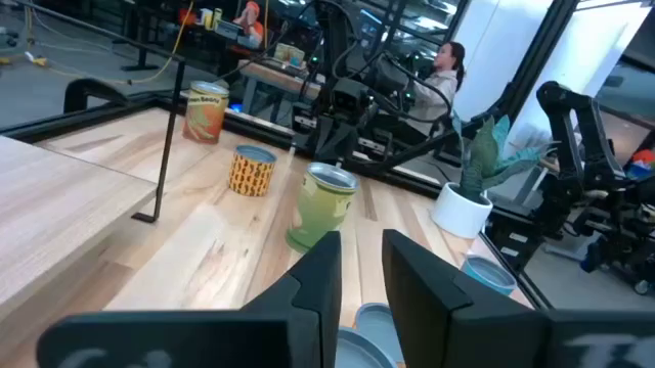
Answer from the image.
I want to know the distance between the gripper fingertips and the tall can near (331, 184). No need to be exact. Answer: 0.27 m
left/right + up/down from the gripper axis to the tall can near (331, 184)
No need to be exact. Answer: 0.01 m left / 0.07 m down
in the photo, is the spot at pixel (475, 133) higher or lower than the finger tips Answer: higher
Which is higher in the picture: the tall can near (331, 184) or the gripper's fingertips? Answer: the tall can near (331, 184)
